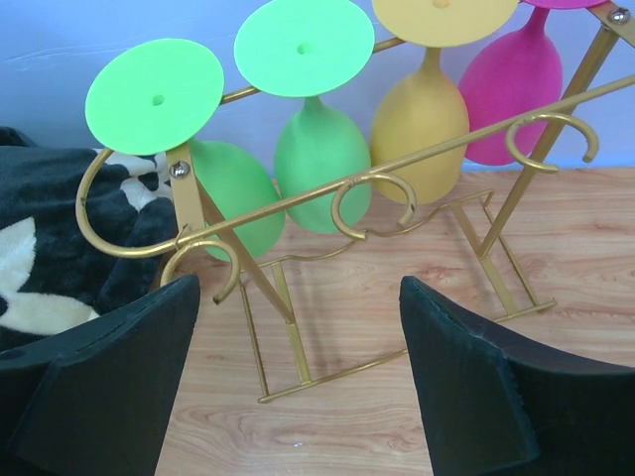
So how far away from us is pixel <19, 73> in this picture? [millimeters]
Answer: 415
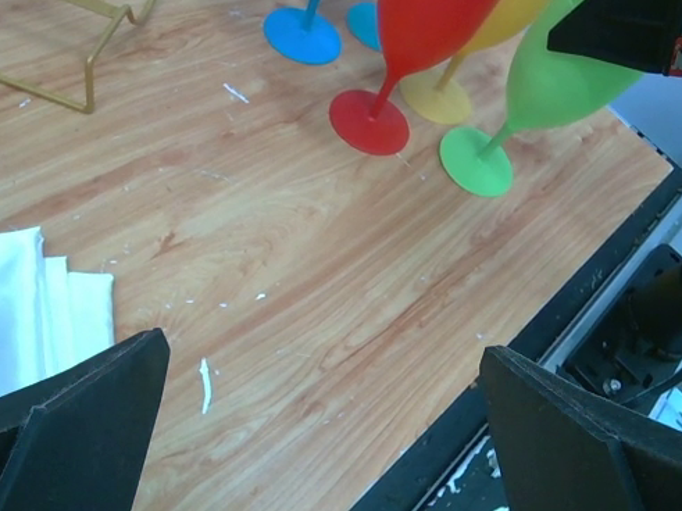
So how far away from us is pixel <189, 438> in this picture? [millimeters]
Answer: 299
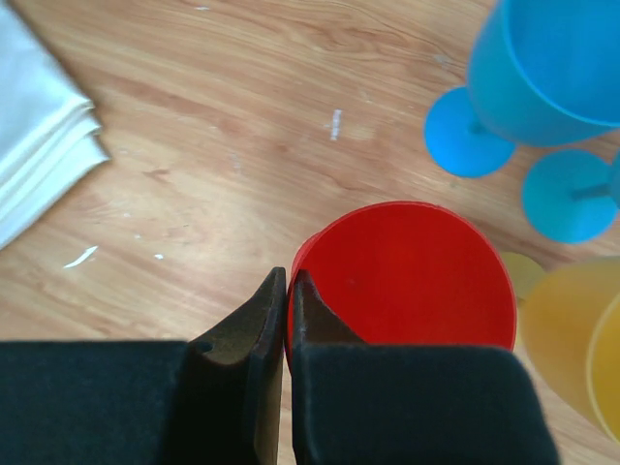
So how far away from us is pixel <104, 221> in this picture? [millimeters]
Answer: 327
